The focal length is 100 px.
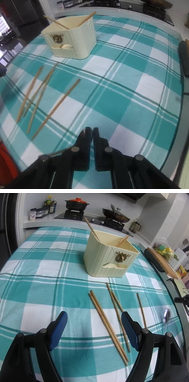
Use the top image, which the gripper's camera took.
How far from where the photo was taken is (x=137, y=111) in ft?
0.728

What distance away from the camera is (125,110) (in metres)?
0.227

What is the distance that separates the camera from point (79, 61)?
1.060ft

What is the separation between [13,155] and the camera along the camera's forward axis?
193 millimetres

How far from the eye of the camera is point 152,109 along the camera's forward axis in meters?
0.218

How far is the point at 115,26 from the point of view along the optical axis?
1.381 ft

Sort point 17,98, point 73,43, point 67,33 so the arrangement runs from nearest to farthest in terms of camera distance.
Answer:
point 67,33 → point 73,43 → point 17,98

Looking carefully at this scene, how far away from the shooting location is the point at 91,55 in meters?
0.328

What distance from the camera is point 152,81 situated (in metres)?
0.253

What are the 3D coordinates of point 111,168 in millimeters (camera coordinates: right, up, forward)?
(13, -56, 60)

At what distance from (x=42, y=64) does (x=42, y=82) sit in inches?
3.99

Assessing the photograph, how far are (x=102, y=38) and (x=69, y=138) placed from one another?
0.393 meters

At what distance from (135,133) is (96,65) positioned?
22.6 centimetres

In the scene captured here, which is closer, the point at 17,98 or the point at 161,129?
the point at 161,129

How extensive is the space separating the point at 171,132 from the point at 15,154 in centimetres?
46.4

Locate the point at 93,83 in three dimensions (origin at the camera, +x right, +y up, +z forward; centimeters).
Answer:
(-0.3, 2.9, 27.3)

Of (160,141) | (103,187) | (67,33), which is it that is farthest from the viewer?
(67,33)

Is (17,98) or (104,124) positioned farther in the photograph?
(17,98)

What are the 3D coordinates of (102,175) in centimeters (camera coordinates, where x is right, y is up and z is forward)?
(1.9, -17.6, 16.2)

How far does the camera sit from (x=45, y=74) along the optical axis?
0.318 metres

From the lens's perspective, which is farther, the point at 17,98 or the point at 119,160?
the point at 17,98

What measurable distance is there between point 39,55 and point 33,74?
0.122 metres

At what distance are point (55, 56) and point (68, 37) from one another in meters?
0.138
